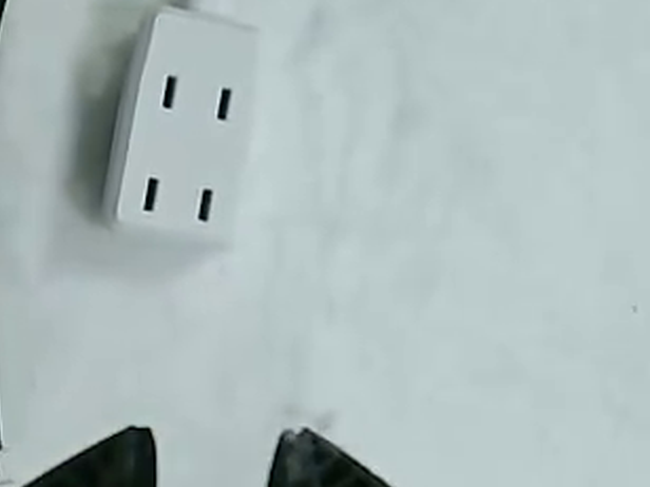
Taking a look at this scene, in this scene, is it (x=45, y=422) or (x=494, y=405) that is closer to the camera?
(x=45, y=422)

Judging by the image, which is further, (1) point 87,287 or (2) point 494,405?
(2) point 494,405

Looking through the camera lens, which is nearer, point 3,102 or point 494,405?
point 3,102

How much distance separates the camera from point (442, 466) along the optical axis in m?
0.24

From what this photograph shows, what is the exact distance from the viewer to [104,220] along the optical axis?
218 millimetres

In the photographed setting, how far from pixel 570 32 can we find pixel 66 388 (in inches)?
5.88

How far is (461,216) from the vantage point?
0.24 meters

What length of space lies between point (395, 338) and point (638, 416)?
0.07 meters

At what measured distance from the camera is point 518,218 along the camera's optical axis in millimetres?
244

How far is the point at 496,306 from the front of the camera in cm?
24.3

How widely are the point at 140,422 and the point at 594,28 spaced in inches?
5.76

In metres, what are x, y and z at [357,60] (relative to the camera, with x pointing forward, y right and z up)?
(0.233, 0.007, 0.043)

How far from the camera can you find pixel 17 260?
0.21m

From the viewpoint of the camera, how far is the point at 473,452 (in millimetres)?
241

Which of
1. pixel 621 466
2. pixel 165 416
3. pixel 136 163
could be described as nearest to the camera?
pixel 136 163

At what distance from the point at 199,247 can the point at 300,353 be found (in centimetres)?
4.2

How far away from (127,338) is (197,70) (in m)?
0.06

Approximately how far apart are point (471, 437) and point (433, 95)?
0.278 feet

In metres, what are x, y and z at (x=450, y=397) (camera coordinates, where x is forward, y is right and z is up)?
(0.240, 0.031, -0.038)

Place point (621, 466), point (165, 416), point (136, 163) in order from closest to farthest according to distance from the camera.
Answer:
1. point (136, 163)
2. point (165, 416)
3. point (621, 466)

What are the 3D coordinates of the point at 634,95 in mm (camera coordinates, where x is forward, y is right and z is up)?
(252, 76, 36)

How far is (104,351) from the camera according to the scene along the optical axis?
0.712 ft

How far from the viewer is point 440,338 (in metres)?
0.24
